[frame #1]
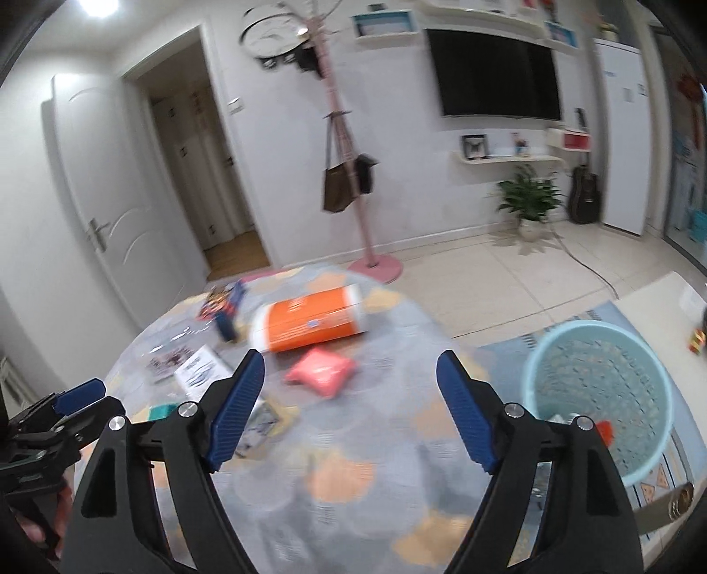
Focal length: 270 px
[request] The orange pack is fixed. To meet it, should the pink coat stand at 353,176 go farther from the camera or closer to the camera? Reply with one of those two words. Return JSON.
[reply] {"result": "closer"}
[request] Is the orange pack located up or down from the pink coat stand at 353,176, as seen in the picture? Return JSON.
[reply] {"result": "down"}
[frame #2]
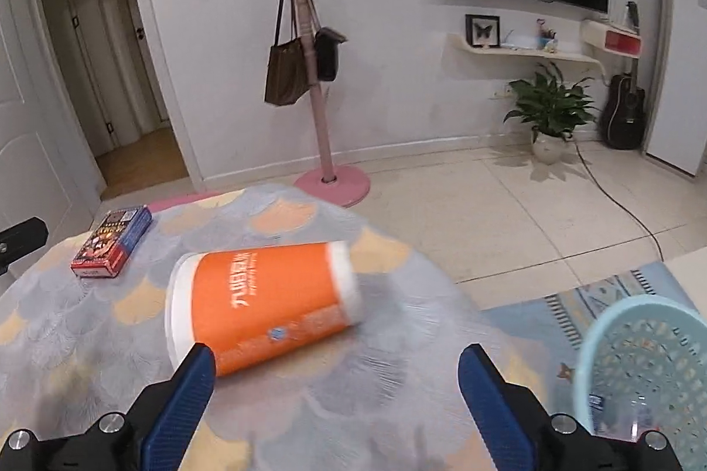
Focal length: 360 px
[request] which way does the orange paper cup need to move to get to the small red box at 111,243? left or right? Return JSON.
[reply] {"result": "left"}
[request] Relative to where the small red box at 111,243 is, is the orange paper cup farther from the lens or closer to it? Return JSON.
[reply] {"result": "closer"}
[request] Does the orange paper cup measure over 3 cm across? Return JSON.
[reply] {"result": true}
